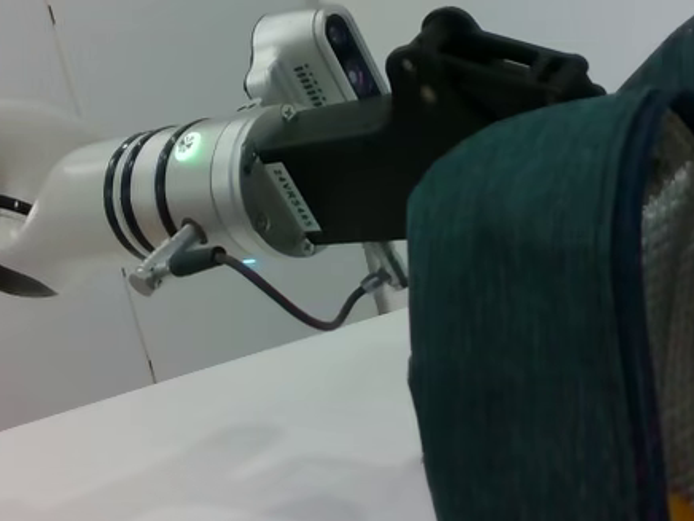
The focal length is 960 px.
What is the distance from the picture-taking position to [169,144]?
14.47 inches

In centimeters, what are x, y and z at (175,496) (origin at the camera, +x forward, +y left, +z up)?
(50.6, 8.8, -12.1)

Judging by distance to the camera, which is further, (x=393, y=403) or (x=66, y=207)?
(x=393, y=403)

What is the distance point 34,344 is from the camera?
1.324m

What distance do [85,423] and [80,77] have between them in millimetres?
734

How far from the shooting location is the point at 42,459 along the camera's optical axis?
1.929ft

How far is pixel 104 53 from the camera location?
1.257 m

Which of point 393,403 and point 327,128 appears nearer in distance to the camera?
point 327,128

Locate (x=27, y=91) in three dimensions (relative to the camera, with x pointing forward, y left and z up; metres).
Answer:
(1.248, 0.411, 0.218)

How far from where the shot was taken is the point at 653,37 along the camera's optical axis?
27.14 inches

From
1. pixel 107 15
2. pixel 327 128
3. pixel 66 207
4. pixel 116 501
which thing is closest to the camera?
pixel 327 128

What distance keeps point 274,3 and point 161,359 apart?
20.26 inches

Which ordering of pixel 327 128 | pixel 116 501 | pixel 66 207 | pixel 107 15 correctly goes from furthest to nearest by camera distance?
pixel 107 15 > pixel 116 501 > pixel 66 207 > pixel 327 128

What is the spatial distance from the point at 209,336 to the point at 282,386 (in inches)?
29.40

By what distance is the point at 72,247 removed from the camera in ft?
1.343

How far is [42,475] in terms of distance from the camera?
22.30 inches

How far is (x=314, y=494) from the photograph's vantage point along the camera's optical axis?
479 mm

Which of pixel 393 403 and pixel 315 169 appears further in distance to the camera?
pixel 393 403

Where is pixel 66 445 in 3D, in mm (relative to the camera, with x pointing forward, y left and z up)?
(604, 173, -114)

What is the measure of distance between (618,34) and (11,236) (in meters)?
0.486

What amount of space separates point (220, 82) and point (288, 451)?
0.845 metres

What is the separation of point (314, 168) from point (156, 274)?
6.8 cm

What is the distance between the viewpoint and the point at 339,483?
485 millimetres
